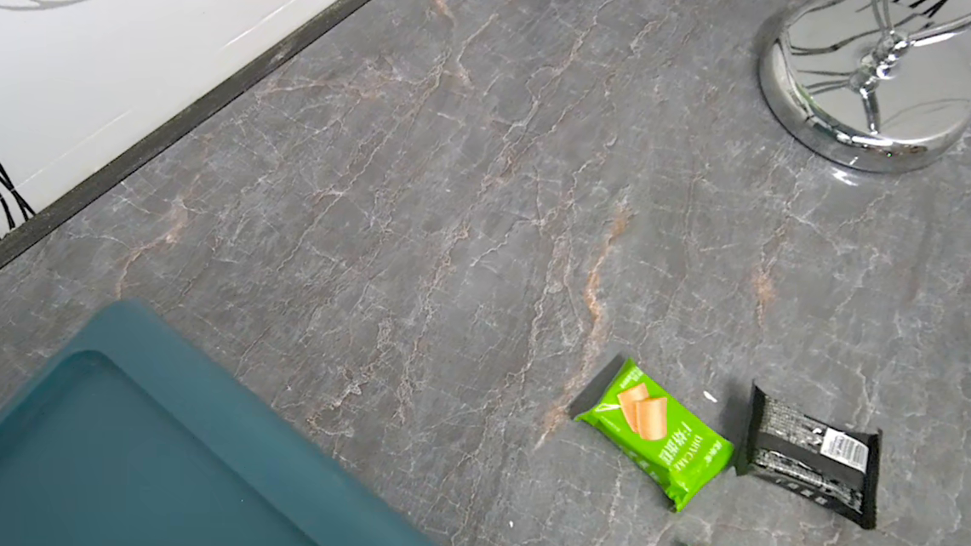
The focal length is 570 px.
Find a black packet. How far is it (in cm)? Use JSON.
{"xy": [795, 450], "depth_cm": 32.0}
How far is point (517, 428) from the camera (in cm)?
34.2
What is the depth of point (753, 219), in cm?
39.5
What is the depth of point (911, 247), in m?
0.39
